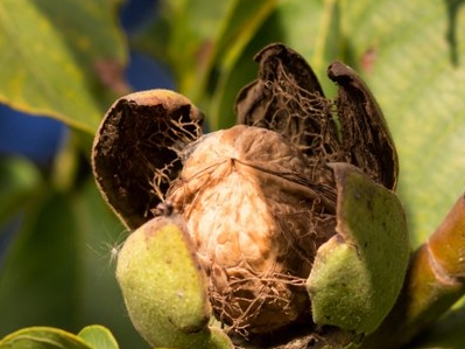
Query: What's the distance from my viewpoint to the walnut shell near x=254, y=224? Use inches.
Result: Along the camera's viewing axis, the walnut shell near x=254, y=224 is 11.7 in out.
